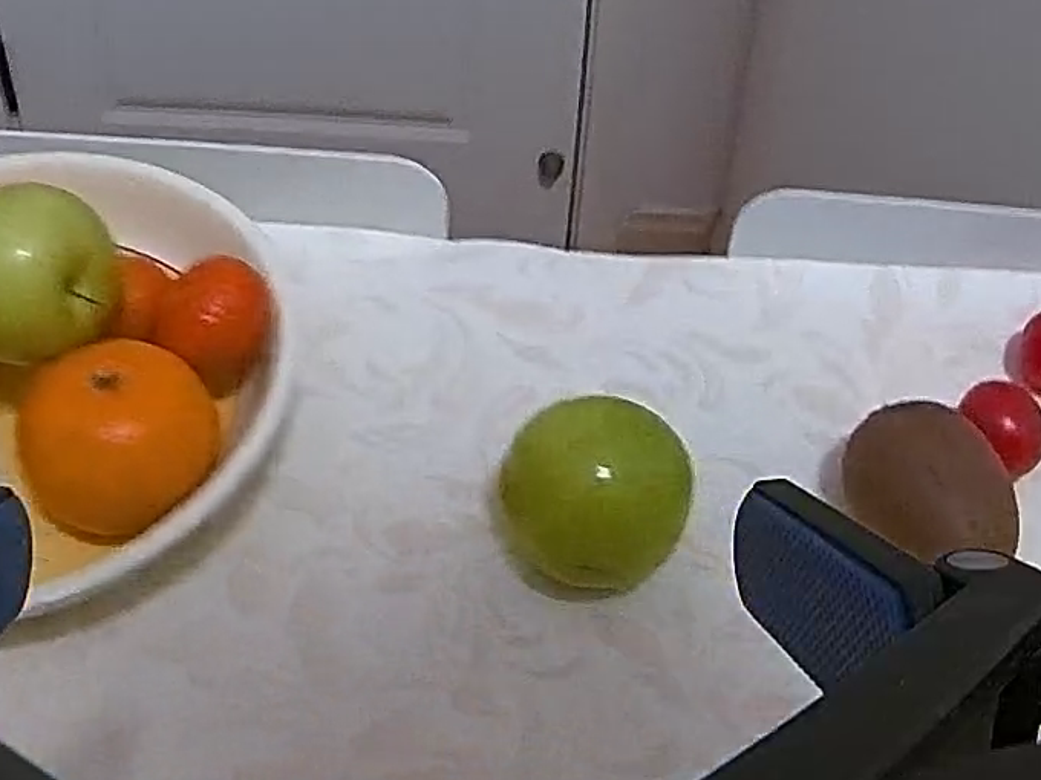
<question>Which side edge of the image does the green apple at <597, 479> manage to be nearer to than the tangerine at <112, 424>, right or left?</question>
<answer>Right</answer>
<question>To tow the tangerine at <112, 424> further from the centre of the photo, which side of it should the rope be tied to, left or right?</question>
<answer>Left</answer>
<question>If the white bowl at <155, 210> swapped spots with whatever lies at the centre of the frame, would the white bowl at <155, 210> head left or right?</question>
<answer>Right</answer>
